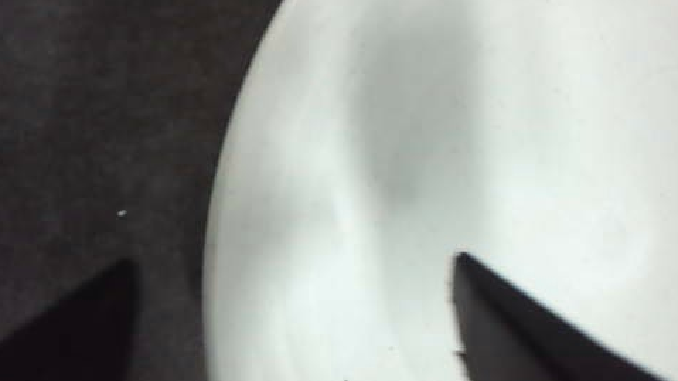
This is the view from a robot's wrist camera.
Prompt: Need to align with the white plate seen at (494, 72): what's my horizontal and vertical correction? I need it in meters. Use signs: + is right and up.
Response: [0.044, 0.030]

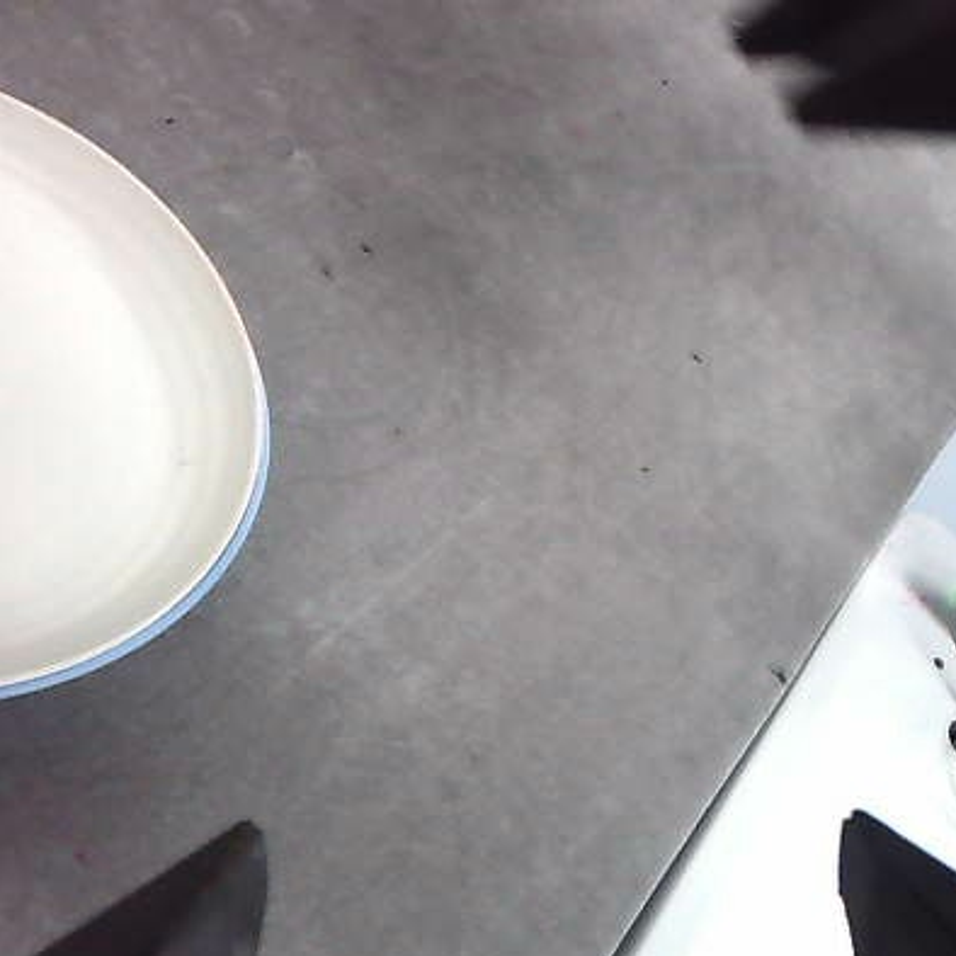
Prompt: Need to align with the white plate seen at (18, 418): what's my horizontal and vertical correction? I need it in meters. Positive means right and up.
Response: [-0.160, 0.002]

